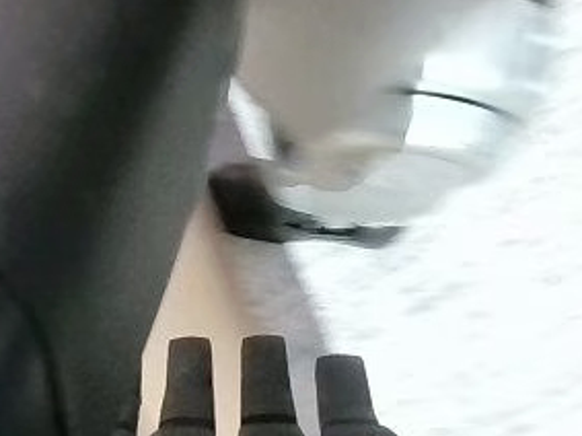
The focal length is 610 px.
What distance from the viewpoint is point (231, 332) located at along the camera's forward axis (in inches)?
14.71

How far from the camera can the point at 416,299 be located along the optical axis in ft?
1.920

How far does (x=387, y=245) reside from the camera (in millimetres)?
589

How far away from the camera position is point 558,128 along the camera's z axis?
58.7 centimetres

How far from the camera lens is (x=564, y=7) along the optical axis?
594 mm

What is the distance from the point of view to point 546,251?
58.1 centimetres

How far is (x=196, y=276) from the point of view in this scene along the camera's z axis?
1.235ft

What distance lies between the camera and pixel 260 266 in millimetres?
594

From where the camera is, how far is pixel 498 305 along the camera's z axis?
581mm
